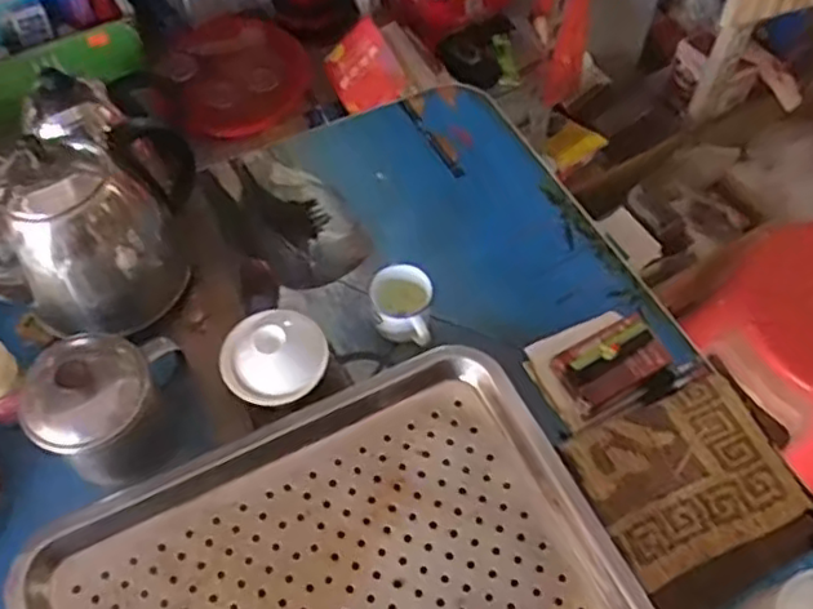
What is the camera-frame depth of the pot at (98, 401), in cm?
58.2
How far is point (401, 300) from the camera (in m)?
0.630
